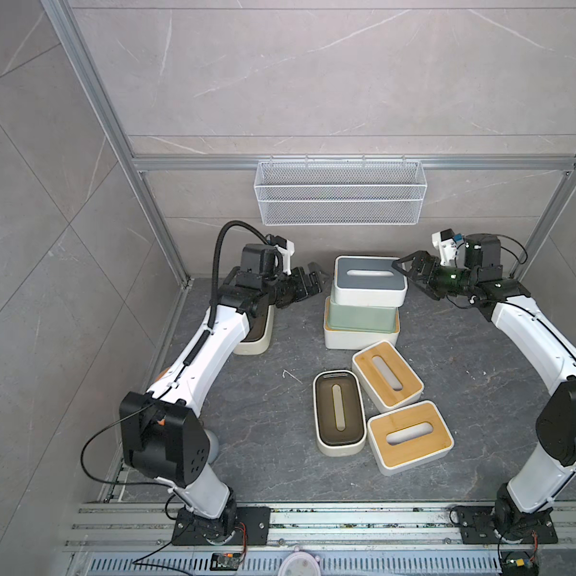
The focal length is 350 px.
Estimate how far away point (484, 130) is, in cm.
89.2
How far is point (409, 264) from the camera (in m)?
0.751
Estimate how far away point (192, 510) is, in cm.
58.4
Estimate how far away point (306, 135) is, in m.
0.897
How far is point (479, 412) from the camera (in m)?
0.920
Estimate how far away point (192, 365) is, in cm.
48.8
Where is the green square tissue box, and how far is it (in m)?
(357, 318), 1.049 m
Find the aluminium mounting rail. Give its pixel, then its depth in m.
(131, 526), 0.764 m
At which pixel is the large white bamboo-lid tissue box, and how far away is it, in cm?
(342, 340), 99.5 cm
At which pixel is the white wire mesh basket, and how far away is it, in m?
(302, 198), 1.024 m
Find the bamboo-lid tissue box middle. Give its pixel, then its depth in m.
(379, 370), 0.975 m
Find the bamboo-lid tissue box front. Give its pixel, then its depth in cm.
(401, 439), 85.7 cm
